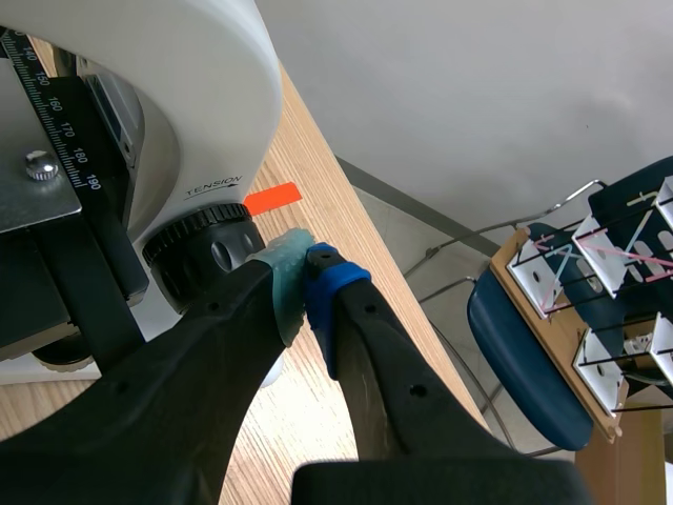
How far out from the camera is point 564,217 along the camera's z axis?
1296mm

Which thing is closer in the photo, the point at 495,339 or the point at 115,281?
the point at 115,281

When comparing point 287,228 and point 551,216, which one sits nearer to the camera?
point 287,228

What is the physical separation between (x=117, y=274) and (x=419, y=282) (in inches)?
54.75

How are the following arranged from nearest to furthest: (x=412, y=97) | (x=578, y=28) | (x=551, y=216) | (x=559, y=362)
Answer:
(x=578, y=28), (x=559, y=362), (x=412, y=97), (x=551, y=216)

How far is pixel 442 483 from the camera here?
0.043 meters

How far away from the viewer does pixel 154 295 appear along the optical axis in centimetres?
28.5

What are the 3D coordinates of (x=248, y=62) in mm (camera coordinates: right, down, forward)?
(-27, -53, 115)

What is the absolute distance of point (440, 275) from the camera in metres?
1.537

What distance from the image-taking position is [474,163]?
1235mm

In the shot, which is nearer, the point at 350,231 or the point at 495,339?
the point at 350,231

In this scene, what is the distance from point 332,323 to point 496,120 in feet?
3.653

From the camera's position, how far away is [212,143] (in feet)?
0.468

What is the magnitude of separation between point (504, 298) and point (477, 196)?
1.666 ft

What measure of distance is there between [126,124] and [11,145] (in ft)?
0.113

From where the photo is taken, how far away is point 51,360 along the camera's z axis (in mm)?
145

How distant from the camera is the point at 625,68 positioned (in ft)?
2.885

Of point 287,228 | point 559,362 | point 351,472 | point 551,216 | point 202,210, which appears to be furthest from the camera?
point 551,216

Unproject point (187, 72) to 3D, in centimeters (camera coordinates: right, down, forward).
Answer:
(-4.1, -4.7, 10.8)

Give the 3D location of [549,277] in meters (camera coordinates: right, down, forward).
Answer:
(0.515, 0.067, 1.023)

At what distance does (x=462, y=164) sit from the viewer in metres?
1.248

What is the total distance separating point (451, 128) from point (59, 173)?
112.3 cm

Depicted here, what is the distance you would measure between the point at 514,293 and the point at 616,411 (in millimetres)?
390
